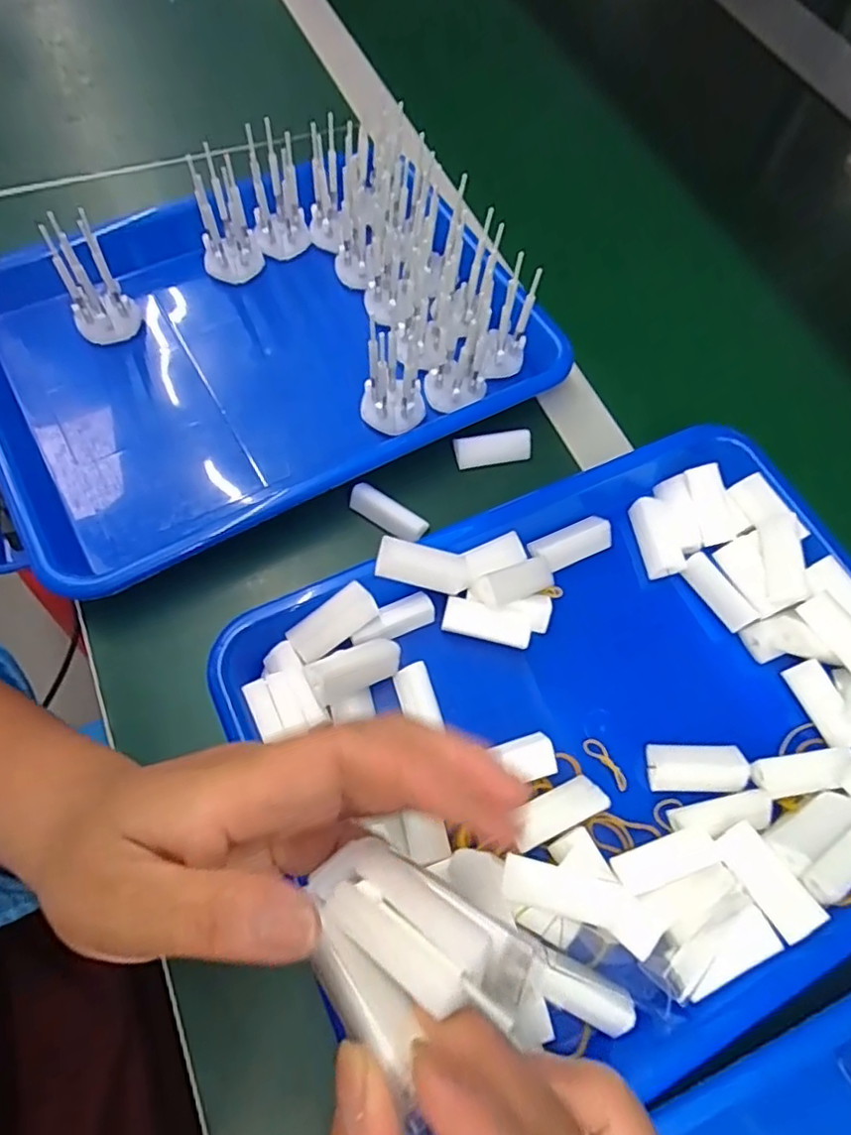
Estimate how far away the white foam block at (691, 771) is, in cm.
30.7
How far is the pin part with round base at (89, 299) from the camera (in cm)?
37.1
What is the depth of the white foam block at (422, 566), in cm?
31.8
